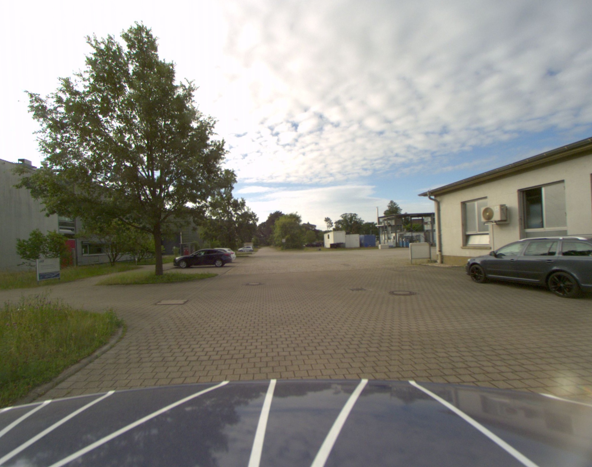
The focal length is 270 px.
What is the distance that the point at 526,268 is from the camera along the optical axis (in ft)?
25.9

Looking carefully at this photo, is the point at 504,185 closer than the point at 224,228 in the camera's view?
Yes

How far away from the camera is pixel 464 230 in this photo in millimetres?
14328

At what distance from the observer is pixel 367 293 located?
33.1ft

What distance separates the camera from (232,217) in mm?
41559

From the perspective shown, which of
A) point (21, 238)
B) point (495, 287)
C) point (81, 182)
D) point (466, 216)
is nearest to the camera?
point (495, 287)

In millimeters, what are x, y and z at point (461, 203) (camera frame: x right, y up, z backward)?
(8188, 1458, -14435)

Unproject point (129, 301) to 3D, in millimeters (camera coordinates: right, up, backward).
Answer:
(-5549, -2265, -8380)

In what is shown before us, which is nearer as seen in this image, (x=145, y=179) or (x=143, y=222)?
(x=143, y=222)

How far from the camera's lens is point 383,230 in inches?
2465

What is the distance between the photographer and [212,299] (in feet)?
28.4

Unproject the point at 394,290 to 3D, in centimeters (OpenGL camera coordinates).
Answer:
(359, -217, -1039)

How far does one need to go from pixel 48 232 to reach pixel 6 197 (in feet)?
13.5

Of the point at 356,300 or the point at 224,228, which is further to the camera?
the point at 224,228

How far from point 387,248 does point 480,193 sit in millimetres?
40752

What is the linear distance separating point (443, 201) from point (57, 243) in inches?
941

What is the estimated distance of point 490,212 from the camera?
472 inches

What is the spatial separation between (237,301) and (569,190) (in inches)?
443

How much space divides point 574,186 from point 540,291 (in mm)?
4306

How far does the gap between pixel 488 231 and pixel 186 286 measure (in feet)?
45.4

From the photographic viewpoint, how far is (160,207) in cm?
1076

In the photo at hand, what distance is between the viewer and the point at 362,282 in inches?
493

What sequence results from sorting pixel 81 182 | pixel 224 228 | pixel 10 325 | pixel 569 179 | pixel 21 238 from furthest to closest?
1. pixel 224 228
2. pixel 21 238
3. pixel 81 182
4. pixel 569 179
5. pixel 10 325
